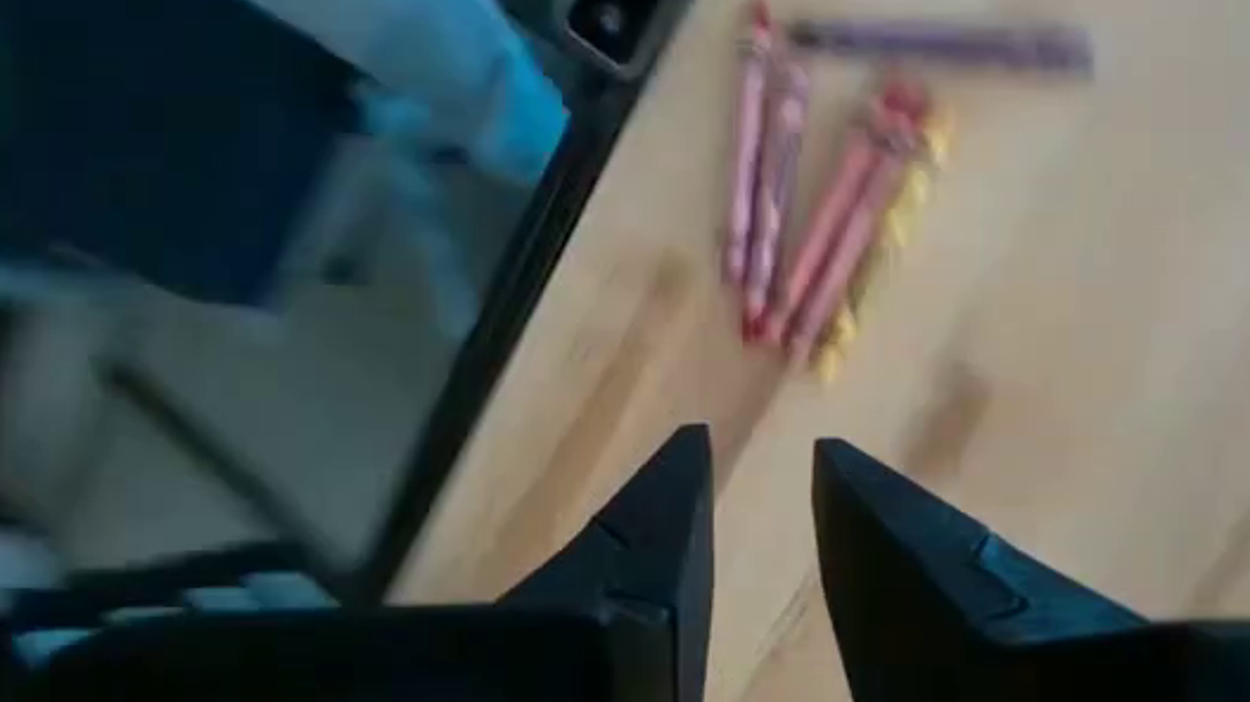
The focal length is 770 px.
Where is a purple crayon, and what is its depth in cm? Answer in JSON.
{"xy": [1040, 46], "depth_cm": 22.2}
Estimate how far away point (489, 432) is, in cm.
28.8
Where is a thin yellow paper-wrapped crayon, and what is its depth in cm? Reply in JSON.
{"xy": [893, 235], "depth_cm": 23.5}
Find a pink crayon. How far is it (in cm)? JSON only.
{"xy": [760, 27], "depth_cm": 25.5}
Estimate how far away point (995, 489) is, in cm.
22.1
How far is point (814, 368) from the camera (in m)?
0.242
